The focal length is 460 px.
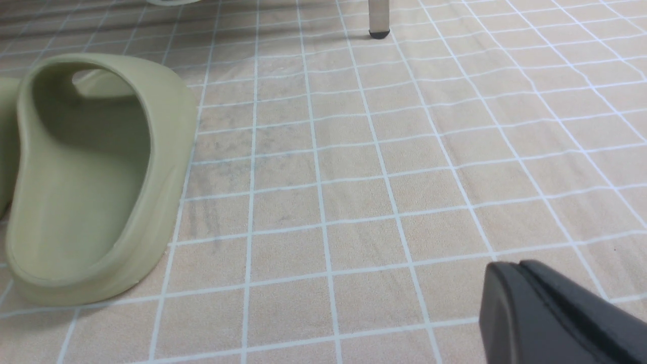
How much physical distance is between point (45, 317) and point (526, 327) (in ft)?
0.89

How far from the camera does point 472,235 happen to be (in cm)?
28.0

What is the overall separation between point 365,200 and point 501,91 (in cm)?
17.2

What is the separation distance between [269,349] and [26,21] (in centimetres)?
59.5

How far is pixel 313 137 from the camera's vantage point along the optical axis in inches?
14.51

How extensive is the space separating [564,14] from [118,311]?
1.649 feet

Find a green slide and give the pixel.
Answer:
(86,171)

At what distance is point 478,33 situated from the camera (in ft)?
1.55

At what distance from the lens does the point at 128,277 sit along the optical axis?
0.866ft

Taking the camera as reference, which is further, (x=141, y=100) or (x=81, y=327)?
(x=141, y=100)

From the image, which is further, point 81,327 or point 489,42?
point 489,42

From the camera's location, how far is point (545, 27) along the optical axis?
46.9cm

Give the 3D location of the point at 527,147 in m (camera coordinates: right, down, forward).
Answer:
(0.148, -0.028, 0.334)

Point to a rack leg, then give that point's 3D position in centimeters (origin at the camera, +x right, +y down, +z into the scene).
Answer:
[378,17], at (5.7, -17.4, 47.6)

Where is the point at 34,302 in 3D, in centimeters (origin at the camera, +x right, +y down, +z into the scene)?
(-16.5, 6.6, 26.1)

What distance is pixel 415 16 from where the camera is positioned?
0.52 m

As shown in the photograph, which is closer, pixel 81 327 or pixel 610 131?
pixel 81 327

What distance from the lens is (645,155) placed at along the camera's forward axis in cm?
31.7

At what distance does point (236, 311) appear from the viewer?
25.6 cm
